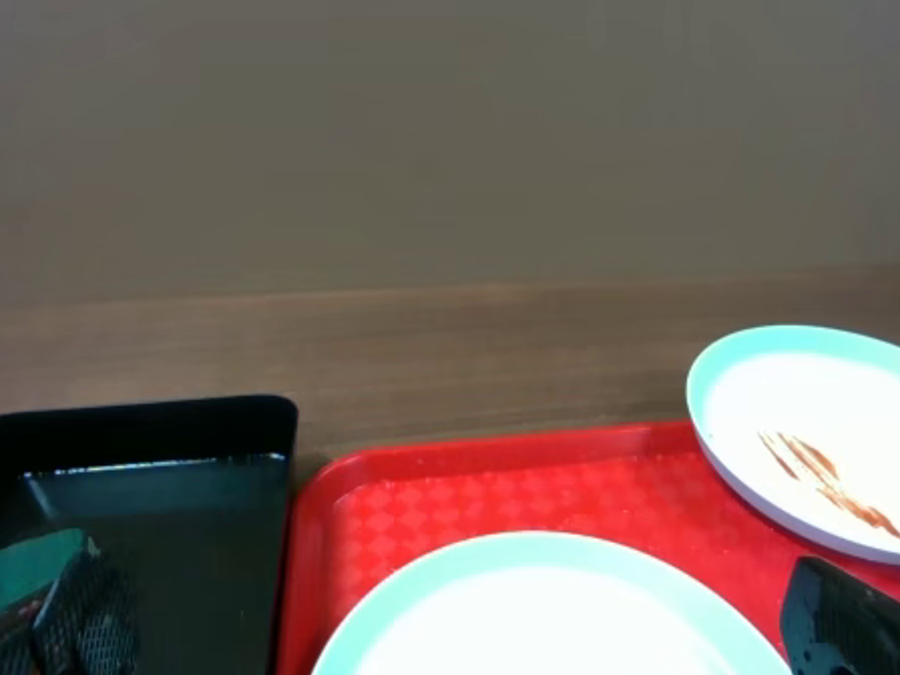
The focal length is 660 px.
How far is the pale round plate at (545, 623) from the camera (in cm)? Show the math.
Real size ≈ 16.7 cm
Edges: (340, 627), (752, 627)
Size in the image = 752 - 340 = 412 px
Depth = focal length · real size / size in the image = 660 · 16.7 / 412 = 26.8 cm
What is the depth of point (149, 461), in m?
0.38
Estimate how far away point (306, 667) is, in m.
0.27
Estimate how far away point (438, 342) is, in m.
0.53
